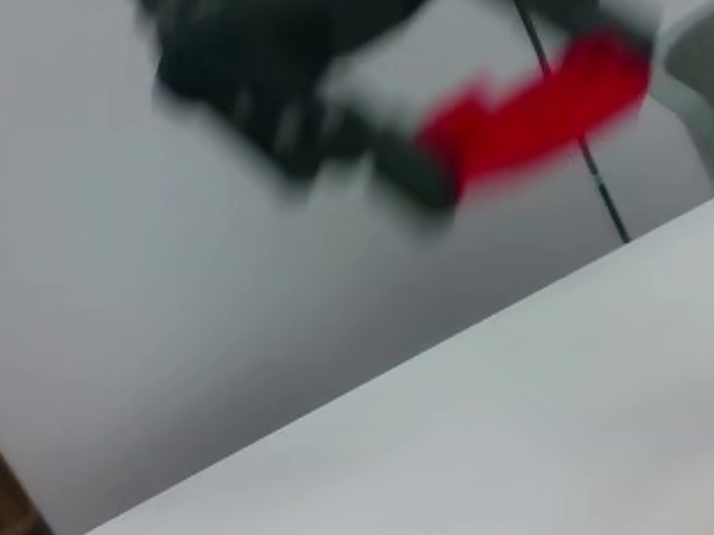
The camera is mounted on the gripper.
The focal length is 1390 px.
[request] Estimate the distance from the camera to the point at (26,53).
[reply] About 72.0 centimetres.
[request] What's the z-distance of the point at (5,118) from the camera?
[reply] About 73.2 centimetres.
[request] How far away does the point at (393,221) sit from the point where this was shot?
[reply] About 78.9 centimetres.
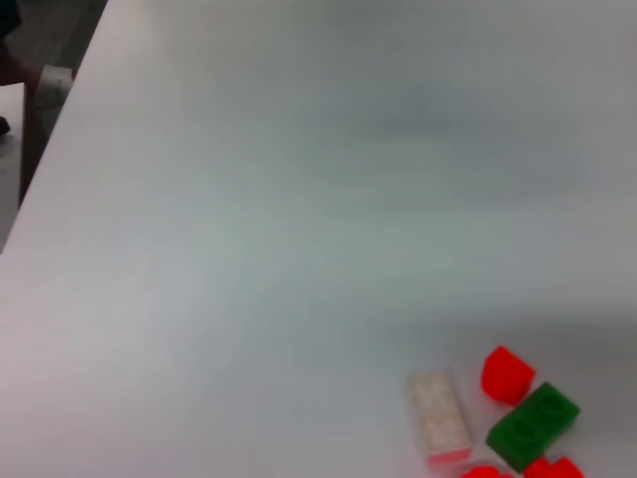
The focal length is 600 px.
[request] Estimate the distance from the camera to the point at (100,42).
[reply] About 43.6 centimetres.
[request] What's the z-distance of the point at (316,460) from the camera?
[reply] About 21.7 centimetres.
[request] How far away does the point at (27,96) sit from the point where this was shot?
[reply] About 77.6 centimetres.
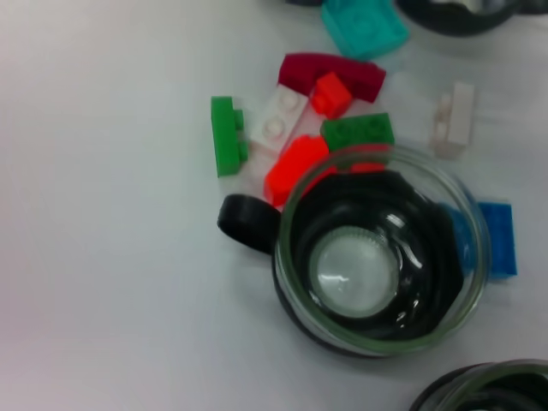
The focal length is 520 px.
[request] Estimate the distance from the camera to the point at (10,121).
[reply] About 23.3 centimetres.
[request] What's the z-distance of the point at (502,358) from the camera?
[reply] About 22.0 centimetres.
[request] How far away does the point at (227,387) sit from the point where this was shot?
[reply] About 20.6 centimetres.
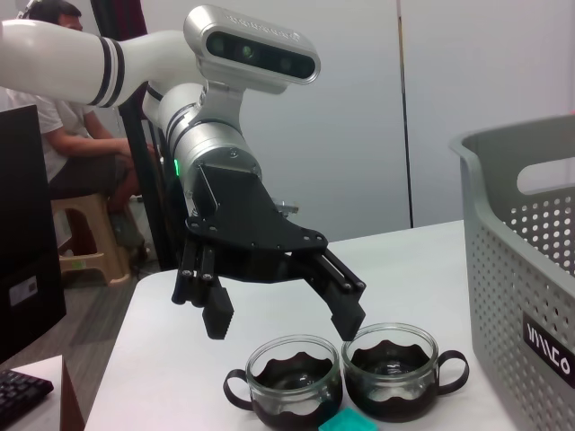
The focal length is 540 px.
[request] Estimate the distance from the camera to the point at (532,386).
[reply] About 34.9 centimetres.
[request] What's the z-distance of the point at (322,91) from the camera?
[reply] About 71.6 centimetres.
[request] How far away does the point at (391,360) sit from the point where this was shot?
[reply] About 46.4 centimetres.
